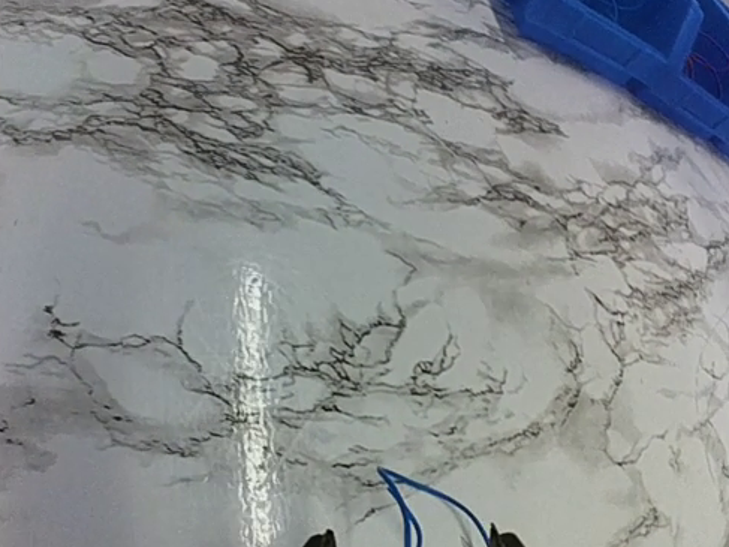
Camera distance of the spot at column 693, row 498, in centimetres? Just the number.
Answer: 23.3
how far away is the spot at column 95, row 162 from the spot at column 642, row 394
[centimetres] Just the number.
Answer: 30.6
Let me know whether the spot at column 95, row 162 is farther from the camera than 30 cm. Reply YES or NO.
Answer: NO
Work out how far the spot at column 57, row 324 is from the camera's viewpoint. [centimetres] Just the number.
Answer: 16.3
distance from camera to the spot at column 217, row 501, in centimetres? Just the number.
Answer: 15.8
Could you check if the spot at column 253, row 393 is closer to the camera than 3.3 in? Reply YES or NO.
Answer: NO
